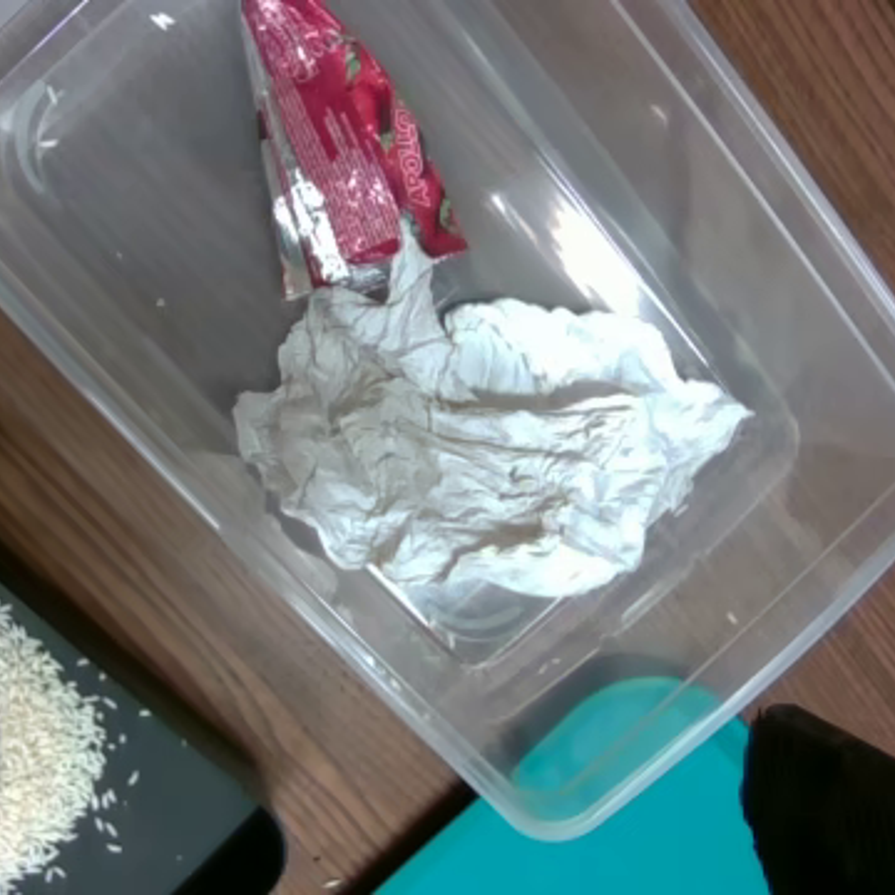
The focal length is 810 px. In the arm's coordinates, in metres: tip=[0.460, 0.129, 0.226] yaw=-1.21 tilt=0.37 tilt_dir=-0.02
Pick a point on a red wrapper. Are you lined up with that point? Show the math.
Red wrapper: at (356, 185)
Where the gripper would land: (282, 486)
Error right in the picture: about 0.025 m
Error up in the picture: about 0.103 m
Picture right, in the arm's axes = (cos(yaw), sin(yaw)) = (cos(-1.21), sin(-1.21)) = (0.353, -0.936)
Picture up, in the arm's axes = (-sin(yaw), cos(yaw)) = (0.936, 0.353)
Move = error right * picture right + error up * picture up = 0.025 * (0.353, -0.936) + 0.103 * (0.936, 0.353) = (0.105, 0.013) m
Goal = tip + move = (0.460, 0.129) + (0.105, 0.013) = (0.565, 0.142) m
Distance to move = sqrt(0.105^2 + 0.013^2) = 0.106 m
Lined up (within 0.02 m)? 0.106 >= 0.02, so no
